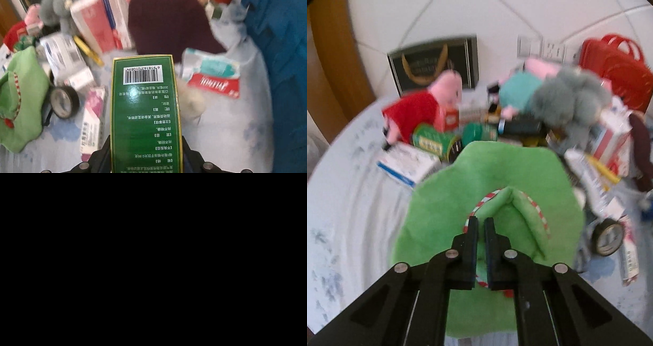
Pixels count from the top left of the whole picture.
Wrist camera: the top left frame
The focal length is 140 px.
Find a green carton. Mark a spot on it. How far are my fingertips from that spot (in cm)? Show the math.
Where the fingertips would meet: at (147, 140), depth: about 12.9 cm
Green carton: at (147, 135), depth: about 9.6 cm
Ahead = object depth - fingertip depth = 9.6 - 12.9 = -3.3 cm
Right of the fingertips: about 0.0 cm
Down from the fingertips: about -1.3 cm
Total distance = sqrt(ahead^2 + right^2 + down^2) = sqrt((-3.3)^2 + 0.0^2 + (-1.3)^2) = 3.5 cm
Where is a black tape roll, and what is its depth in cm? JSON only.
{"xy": [64, 102], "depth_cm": 18.9}
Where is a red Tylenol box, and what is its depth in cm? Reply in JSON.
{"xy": [213, 77], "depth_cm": 20.0}
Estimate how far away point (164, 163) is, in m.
0.089
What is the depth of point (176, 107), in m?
0.101
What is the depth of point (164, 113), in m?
0.100
